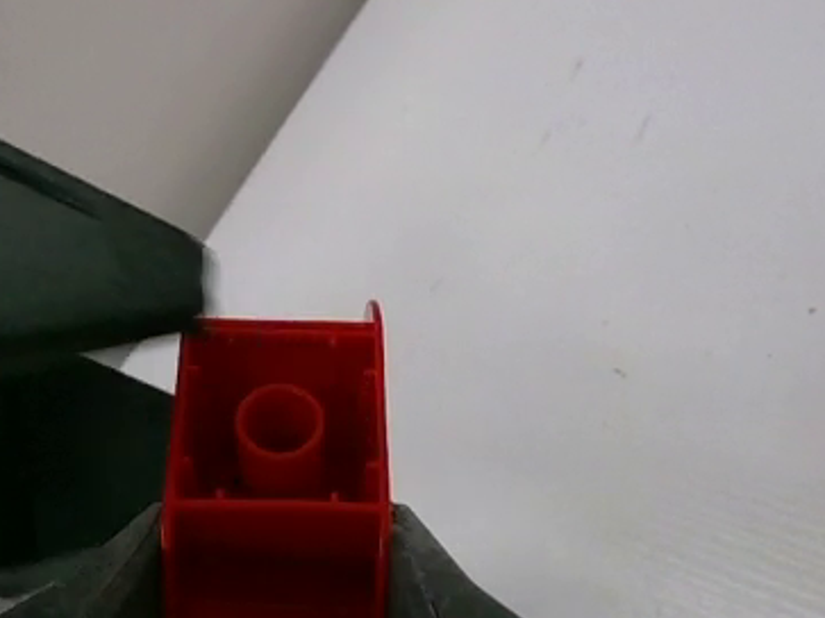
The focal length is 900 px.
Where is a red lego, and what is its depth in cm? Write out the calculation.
Pixel: (276, 505)
Edge pixels: (167, 486), (387, 486)
Span in pixels = 387 − 167 = 220 px
True span ≈ 3.2 cm
Distance from the camera = focal length × true span / span in pixels = 900 × 3.2 / 220 = 13.1 cm
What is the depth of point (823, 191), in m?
0.363
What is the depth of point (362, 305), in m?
0.539
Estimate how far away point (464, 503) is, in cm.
40.2
